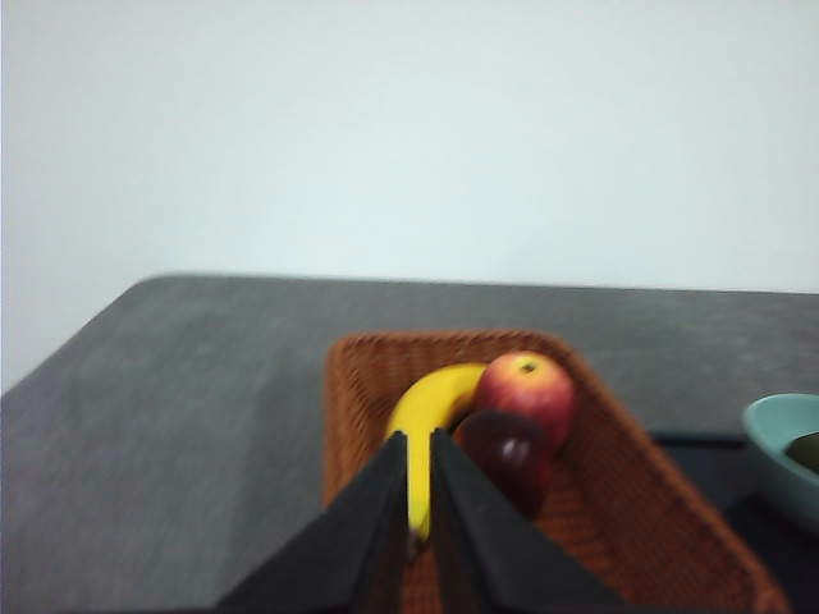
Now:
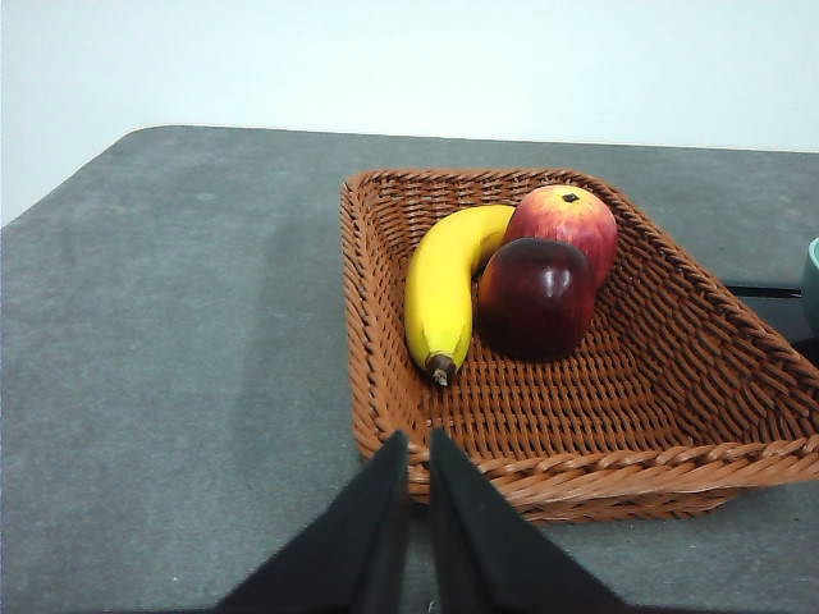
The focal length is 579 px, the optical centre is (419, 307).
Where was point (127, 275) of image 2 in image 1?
[127, 433]
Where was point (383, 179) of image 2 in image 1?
[365, 343]
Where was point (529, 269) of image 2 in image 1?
[490, 442]
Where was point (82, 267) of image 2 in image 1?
[86, 426]
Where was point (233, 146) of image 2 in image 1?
[233, 293]
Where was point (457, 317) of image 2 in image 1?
[426, 486]
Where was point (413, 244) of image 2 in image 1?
[393, 399]
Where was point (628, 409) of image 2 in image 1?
hidden
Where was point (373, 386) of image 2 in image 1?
hidden
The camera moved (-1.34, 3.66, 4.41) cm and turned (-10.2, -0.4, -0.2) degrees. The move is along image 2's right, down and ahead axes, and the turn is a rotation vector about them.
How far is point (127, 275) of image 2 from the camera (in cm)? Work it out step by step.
Match in image 1: (127, 433)
Lens distortion: small
With the camera's turn undone = (127, 433) rotated by (10.2, 0.4, 0.2) degrees = (138, 327)
Disparity in y = 327 − 275 = 52 px
Pixels from centre = 327 − 307 = 20 px
Depth = (focal length × move down − pixels from centre × move ahead) / disparity = (579 × 3.66 − 20 × 4.41) / 52 = (2119.14 − 88.2) / 52 = 2030.94 / 52 = 39.1 cm
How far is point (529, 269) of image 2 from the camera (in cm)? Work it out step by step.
Match in image 1: (490, 442)
Lens distortion: small
With the camera's turn undone = (490, 442) rotated by (10.2, 0.4, 0.2) degrees = (492, 337)
Disparity in y = 337 − 269 = 68 px
Pixels from centre = 337 − 307 = 30 px
Depth = (focal length × move down − pixels from centre × move ahead) / disparity = (579 × 3.66 − 30 × 4.41) / 68 = (2119.14 − 132.3) / 68 = 1986.84 / 68 = 29.2 cm
